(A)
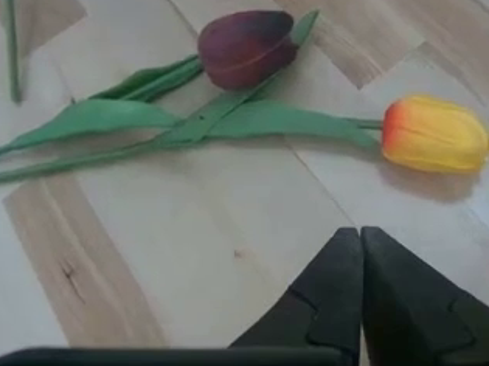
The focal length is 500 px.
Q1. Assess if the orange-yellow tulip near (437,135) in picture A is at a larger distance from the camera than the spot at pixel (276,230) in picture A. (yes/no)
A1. no

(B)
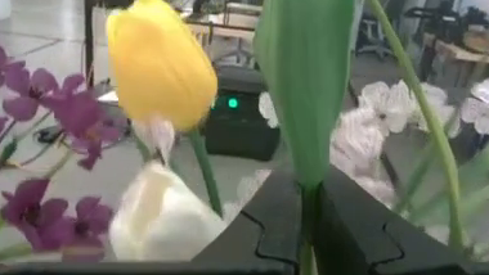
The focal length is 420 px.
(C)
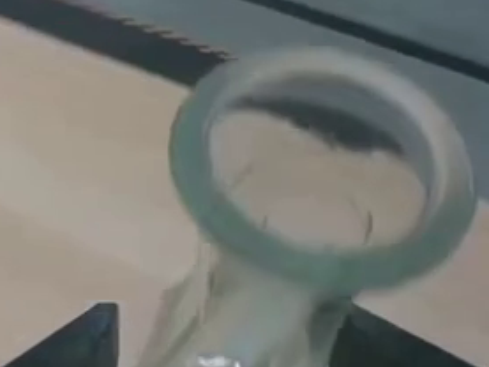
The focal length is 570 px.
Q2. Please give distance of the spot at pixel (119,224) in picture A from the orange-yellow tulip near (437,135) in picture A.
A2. The spot at pixel (119,224) in picture A and the orange-yellow tulip near (437,135) in picture A sit about 6.0 inches from each other.

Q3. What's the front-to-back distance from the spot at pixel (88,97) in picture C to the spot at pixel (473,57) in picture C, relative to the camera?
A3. From the viewpoint, the spot at pixel (473,57) in picture C is farther than the spot at pixel (88,97) in picture C by approximately 66.5 inches.

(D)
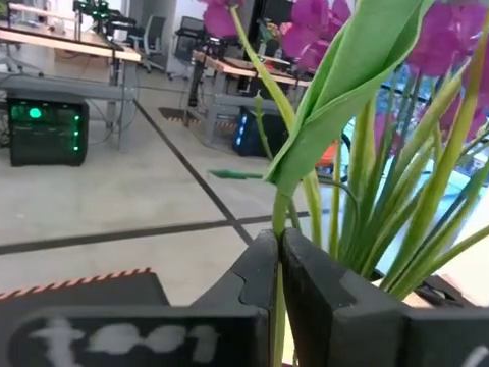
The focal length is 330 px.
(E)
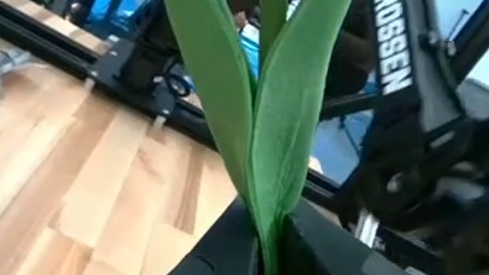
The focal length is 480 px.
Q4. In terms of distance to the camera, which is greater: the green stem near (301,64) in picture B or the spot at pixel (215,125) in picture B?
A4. Of the pair the green stem near (301,64) in picture B and the spot at pixel (215,125) in picture B, the one farther out is the spot at pixel (215,125) in picture B.

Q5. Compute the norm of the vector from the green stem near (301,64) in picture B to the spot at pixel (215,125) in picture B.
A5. The 3D distance between the green stem near (301,64) in picture B and the spot at pixel (215,125) in picture B comes to 112.3 inches.

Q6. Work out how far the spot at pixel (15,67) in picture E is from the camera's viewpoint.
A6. The camera sees the spot at pixel (15,67) in picture E at a depth of 20.8 inches.

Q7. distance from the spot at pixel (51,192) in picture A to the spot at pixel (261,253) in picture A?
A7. The real-world distance between the spot at pixel (51,192) in picture A and the spot at pixel (261,253) in picture A is approximately 4.6 inches.

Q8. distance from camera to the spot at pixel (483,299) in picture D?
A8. The z-distance from the camera to the spot at pixel (483,299) in picture D is 15.7 inches.

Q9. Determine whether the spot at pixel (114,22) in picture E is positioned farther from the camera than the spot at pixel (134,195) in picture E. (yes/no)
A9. yes

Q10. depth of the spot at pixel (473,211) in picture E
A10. The depth at the spot at pixel (473,211) in picture E is 9.8 inches.

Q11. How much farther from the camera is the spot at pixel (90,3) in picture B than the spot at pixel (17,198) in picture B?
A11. Measured from the camera, the spot at pixel (90,3) in picture B sits behind the spot at pixel (17,198) in picture B by 115.6 inches.

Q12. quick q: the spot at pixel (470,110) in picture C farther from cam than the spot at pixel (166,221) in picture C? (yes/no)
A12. yes

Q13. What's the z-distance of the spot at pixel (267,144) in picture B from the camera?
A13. The spot at pixel (267,144) in picture B is at a depth of 115.9 inches.

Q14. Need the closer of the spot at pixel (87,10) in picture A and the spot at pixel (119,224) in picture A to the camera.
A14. In the comparison between the spot at pixel (87,10) in picture A and the spot at pixel (119,224) in picture A, the closer to the camera is the spot at pixel (119,224) in picture A.

